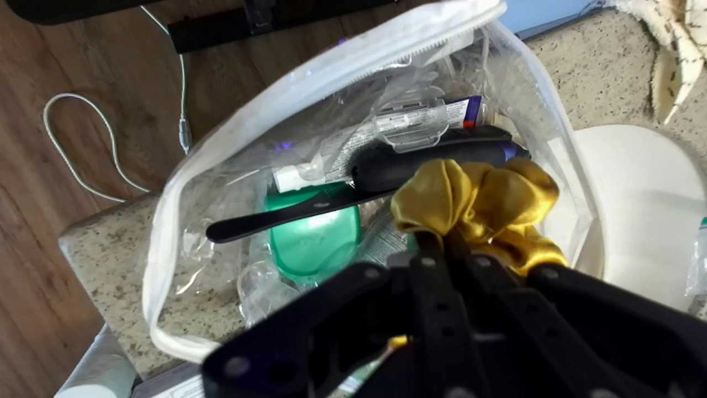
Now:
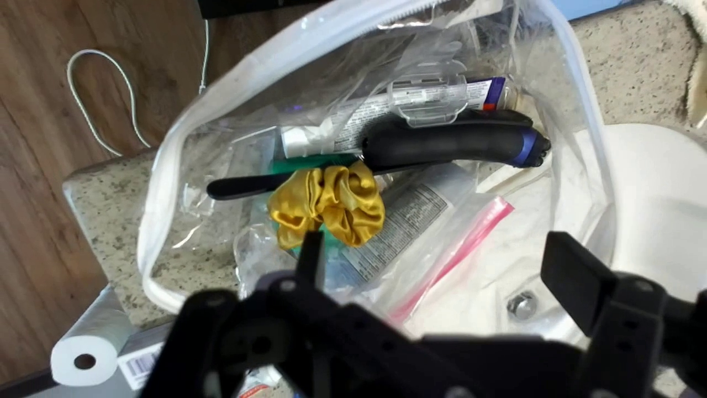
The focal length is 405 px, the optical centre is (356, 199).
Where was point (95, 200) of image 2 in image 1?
[92, 253]
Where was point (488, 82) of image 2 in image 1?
[465, 101]
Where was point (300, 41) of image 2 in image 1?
[290, 93]
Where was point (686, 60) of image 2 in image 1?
[647, 62]
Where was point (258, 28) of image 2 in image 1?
[234, 58]
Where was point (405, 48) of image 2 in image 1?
[387, 84]
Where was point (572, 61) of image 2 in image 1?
[544, 88]
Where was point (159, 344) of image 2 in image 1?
[170, 389]
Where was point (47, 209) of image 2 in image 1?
[32, 258]
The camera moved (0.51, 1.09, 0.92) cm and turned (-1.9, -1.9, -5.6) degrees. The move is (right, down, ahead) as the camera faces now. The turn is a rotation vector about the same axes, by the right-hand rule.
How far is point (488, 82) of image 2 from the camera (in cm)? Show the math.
Same point in image 1: (465, 101)
Lens distortion: small
With the camera's turn undone = (465, 101) rotated by (1.9, 1.9, 5.6) degrees = (490, 98)
Shift in y = 98 - 82 = 16 px
Pixels from centre = 98 - 199 = -101 px
Depth = (focal length * move down - pixels from centre * move ahead) / shift = (405 * 1.09 - (-101) * 0.92) / 16 = (441.45 - (-92.92)) / 16 = 534.37 / 16 = 33.4 cm
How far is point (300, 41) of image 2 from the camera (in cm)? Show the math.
Same point in image 1: (290, 93)
Lens distortion: small
With the camera's turn undone = (290, 93) rotated by (1.9, 1.9, 5.6) degrees = (314, 74)
Shift in y = 74 - 41 = 33 px
Pixels from centre = 74 - 199 = -125 px
Depth = (focal length * move down - pixels from centre * move ahead) / shift = (405 * 1.09 - (-125) * 0.92) / 33 = (441.45 - (-115)) / 33 = 556.45 / 33 = 16.9 cm
